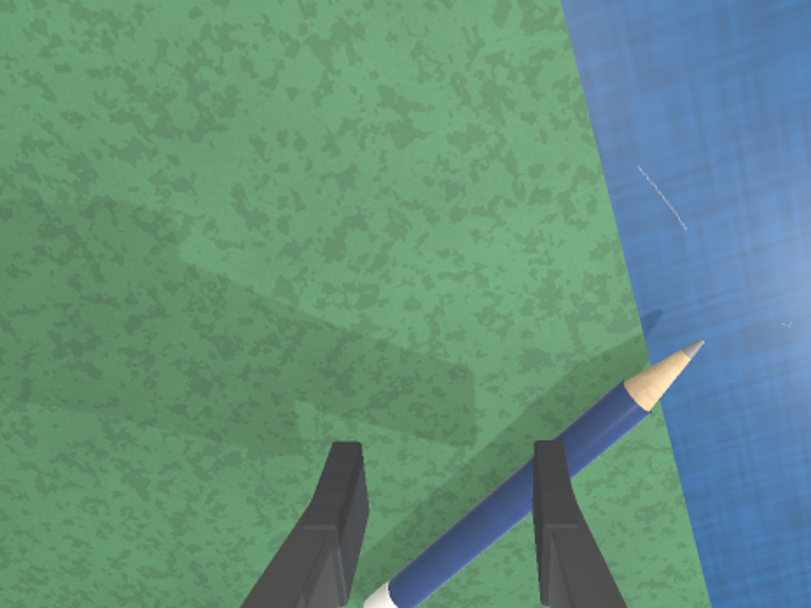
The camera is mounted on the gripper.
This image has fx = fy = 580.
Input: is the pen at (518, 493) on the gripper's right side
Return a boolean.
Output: True
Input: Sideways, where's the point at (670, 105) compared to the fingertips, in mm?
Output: 47 mm right
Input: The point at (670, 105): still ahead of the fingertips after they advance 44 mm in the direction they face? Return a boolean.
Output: False
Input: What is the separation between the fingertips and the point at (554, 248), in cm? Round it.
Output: ~6 cm
